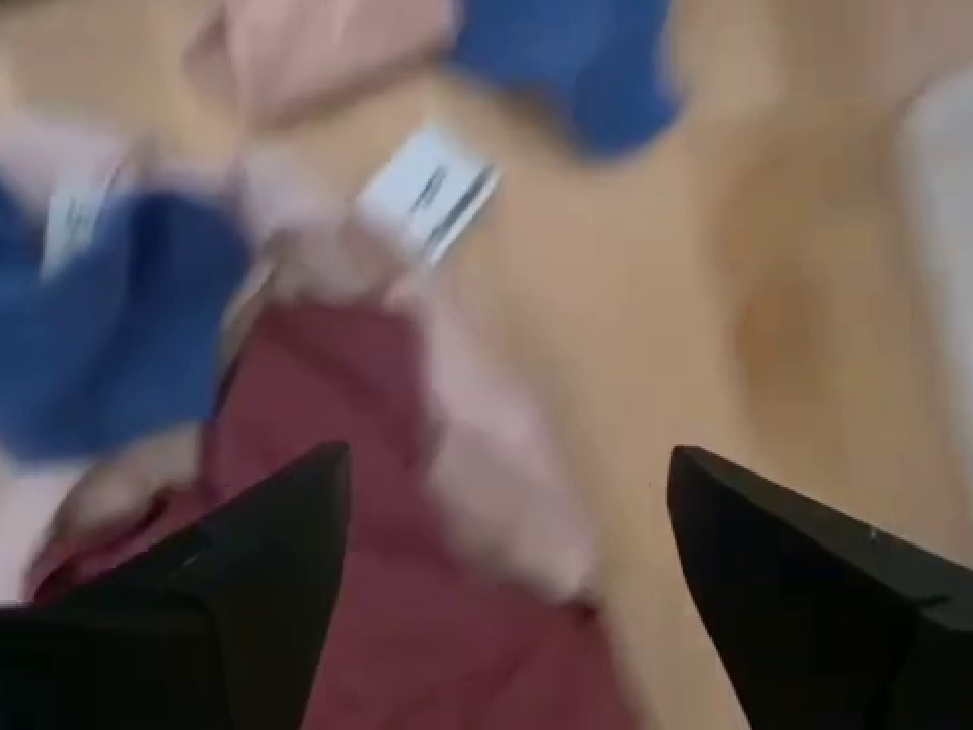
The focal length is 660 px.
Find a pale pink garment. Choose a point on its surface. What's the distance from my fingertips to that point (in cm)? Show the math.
Where the fingertips would meet: at (516, 475), depth ~ 10.9 cm
Pale pink garment: at (282, 53), depth ~ 23.5 cm
Ahead = object depth - fingertip depth = 23.5 - 10.9 = 12.6 cm
Right of the fingertips ~ -7.2 cm
Down from the fingertips ~ -13.0 cm
Total distance = sqrt(ahead**2 + right**2 + down**2) = sqrt(12.6**2 + (-7.2)**2 + (-13.0)**2) = 19.5 cm
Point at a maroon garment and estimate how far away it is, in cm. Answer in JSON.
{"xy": [453, 655], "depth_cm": 21.6}
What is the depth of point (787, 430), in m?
0.28
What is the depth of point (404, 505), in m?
0.22
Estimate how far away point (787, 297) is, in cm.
27.4
